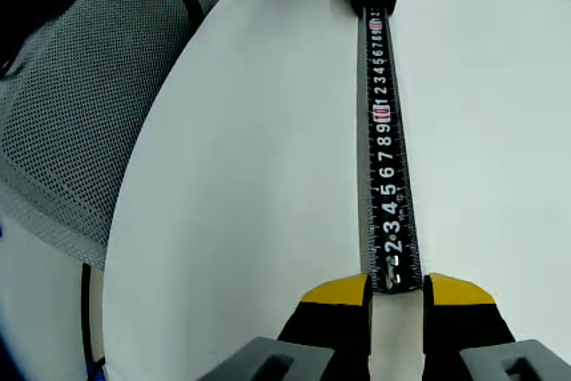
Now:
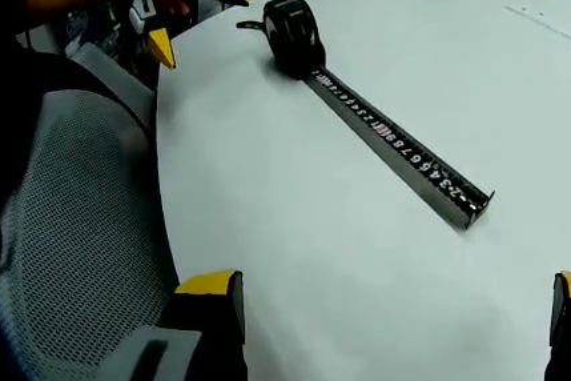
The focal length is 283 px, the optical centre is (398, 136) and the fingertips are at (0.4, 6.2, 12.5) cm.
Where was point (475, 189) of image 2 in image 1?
[416, 261]
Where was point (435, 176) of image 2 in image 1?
[389, 210]
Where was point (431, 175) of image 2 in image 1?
[385, 205]
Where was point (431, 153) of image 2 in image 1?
[407, 178]
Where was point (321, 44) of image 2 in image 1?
out of view
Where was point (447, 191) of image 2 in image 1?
[385, 238]
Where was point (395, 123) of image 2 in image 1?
[401, 113]
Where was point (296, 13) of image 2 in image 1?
out of view
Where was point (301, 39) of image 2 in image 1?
out of view
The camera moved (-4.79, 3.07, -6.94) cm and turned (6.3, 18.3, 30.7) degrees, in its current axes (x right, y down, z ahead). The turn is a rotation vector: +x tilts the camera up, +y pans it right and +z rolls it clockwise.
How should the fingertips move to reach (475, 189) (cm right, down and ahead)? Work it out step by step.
In image 1: (416, 261)
Lens distortion: small
Corrected for the turn = (416, 261) rotated by (-6.3, -18.3, -30.7) degrees = (401, 294)
Disparity in y = 294 - 189 = 105 px
Pixels from centre = 294 - 136 = 158 px
Depth = (focal length × move down - pixels from centre × move ahead) / disparity = (283 × 3.07 - 158 × (-6.94)) / 105 = (868.81 - (-1096.52)) / 105 = 1965.33 / 105 = 18.7 cm
Right of the camera ≈ 5.3 cm
Down from the camera ≈ 3.7 cm
Offset = (right, down, depth) - fingertips = (5.3, 3.7, 18.7) - (0.4, 6.2, 12.5) = (4.9, -2.5, 6.2) cm
Between the fingers? no
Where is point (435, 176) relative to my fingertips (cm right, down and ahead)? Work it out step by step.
In image 1: (389, 210)
Lens distortion: small
Corrected for the turn = (389, 210) rotated by (-6.3, -18.3, -30.7) degrees = (349, 265)
Disparity in y = 265 - 176 = 89 px
Pixels from centre = 265 - 136 = 129 px
Depth = (focal length × move down - pixels from centre × move ahead) / disparity = (283 × 3.07 - 129 × (-6.94)) / 89 = (868.81 - (-895.26)) / 89 = 1764.07 / 89 = 19.8 cm
Right of the camera = (x - centre x) × depth / focal length = (435 - 398) × 19.8 / 283 = 2.6 cm
Down from the camera = (y - centre y) × depth / focal length = (176 - 136) × 19.8 / 283 = 2.8 cm
Offset = (right, down, depth) - fingertips = (2.6, 2.8, 19.8) - (0.4, 6.2, 12.5) = (2.2, -3.4, 7.3) cm
Between the fingers? no
